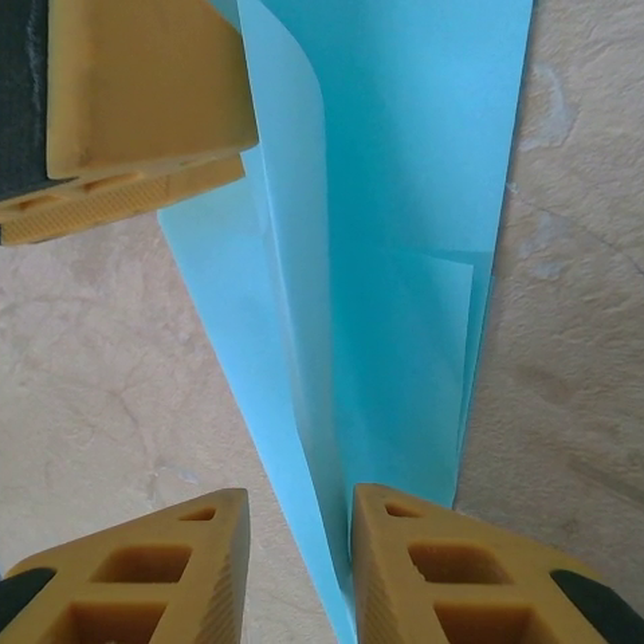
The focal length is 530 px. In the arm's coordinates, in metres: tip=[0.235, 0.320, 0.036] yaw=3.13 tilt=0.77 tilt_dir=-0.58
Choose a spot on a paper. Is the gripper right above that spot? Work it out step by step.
Paper: pixel (365, 401)
Spot straight below the gripper: (321, 499)
Gap right in the image ≈ -0.003 m
Gap up in the image ≈ 0.014 m
Image right, in the arm's axes = (cos(yaw), sin(yaw)) = (cos(3.13), sin(3.13)) = (-1.000, 0.012)
Image up, in the arm's axes = (-sin(yaw), cos(yaw)) = (-0.012, -1.000)
Move = gap right × image right + gap up × image up = -0.003 × (-1.000, 0.012) + 0.014 × (-0.012, -1.000) = (0.003, -0.014) m
Target = tip + move = (0.235, 0.320) + (0.003, -0.014) = (0.238, 0.306) m
Length of the move = √(0.003² + (-0.014)²) = 0.014 m
Lined up (within 0.02 m)? 0.014 < 0.02, so yes
